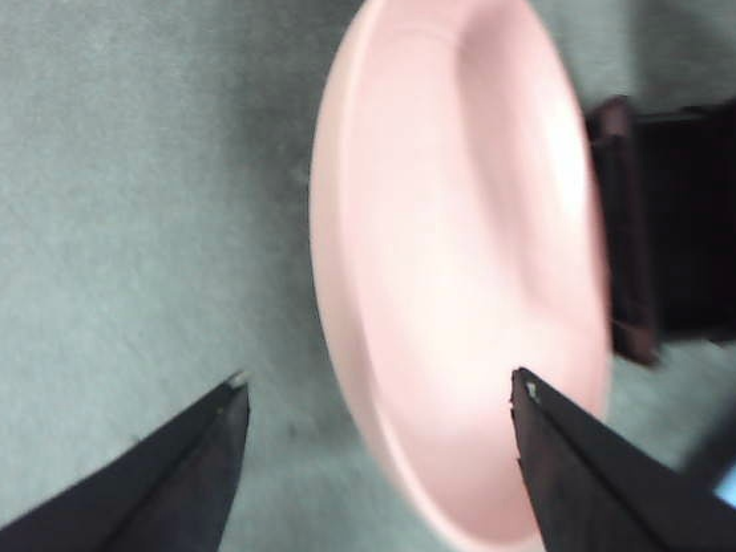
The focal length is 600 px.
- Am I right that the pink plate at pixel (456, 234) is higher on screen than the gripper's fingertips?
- Yes.
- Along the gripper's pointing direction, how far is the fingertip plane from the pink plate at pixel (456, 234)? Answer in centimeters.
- 13.9 cm.
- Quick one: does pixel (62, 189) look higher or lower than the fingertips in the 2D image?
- Higher.
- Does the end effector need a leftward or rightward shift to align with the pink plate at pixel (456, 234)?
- Right.
